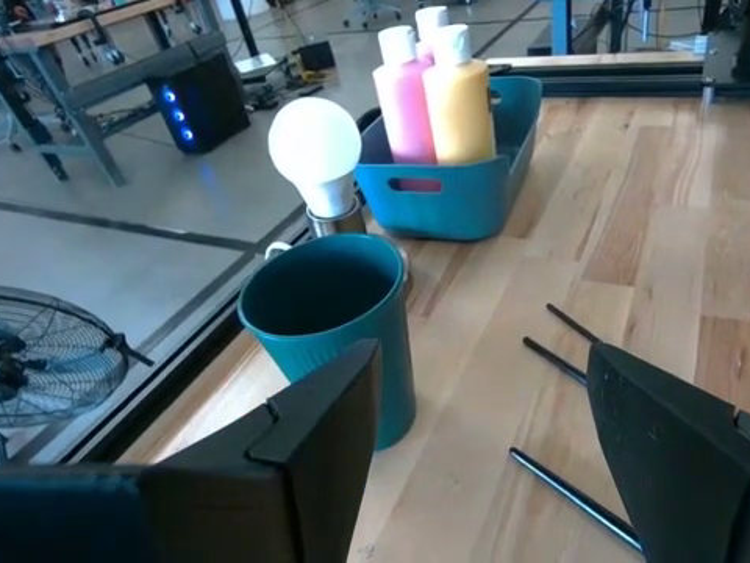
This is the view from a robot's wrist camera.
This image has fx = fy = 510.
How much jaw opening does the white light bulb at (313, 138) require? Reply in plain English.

Side to side, the width of the white light bulb at (313, 138) is about 5.4 centimetres.

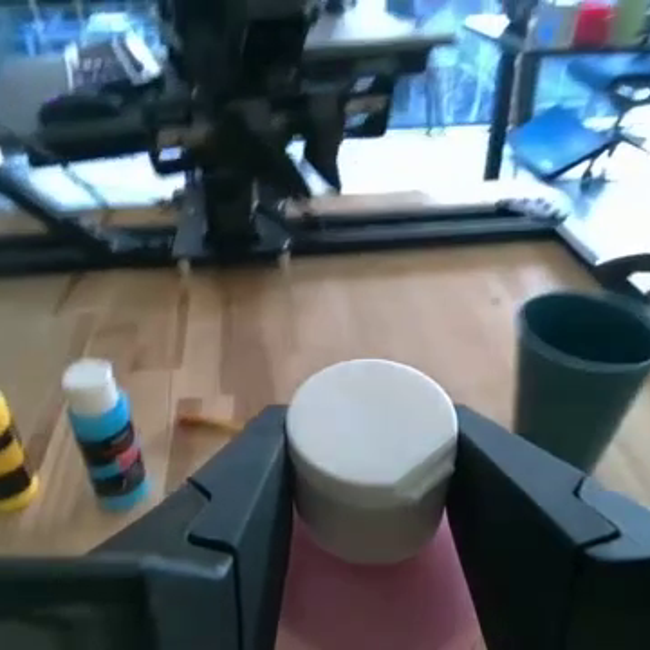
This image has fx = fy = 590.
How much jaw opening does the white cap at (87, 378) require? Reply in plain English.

Side to side, the width of the white cap at (87, 378) is about 2.6 centimetres.

